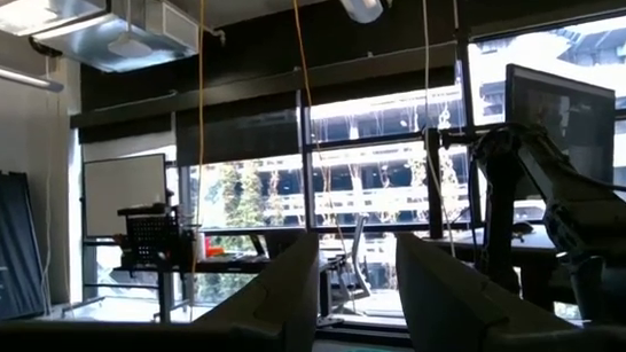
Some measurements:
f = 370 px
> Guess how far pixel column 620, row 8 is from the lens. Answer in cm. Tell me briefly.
244 cm.
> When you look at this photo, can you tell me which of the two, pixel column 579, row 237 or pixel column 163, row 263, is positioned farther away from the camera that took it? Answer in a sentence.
Pixel column 163, row 263, it's more distant.
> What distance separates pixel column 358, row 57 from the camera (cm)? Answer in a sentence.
Its depth is about 303 cm.
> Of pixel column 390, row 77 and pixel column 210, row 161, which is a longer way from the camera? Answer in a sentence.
Pixel column 210, row 161 is farther.
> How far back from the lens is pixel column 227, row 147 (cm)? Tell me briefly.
345 cm.
